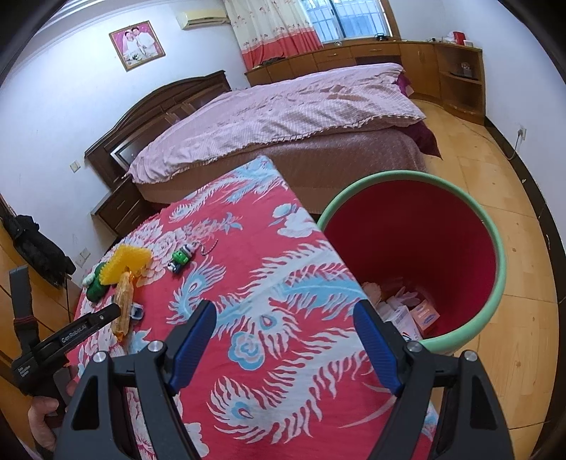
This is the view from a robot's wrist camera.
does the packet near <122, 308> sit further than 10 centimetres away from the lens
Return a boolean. True
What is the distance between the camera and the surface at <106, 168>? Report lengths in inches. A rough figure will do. 55 inches
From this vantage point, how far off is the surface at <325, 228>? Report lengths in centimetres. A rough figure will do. 28 centimetres
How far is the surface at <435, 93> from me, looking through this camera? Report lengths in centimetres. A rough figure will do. 150 centimetres
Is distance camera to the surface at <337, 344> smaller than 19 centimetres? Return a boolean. True
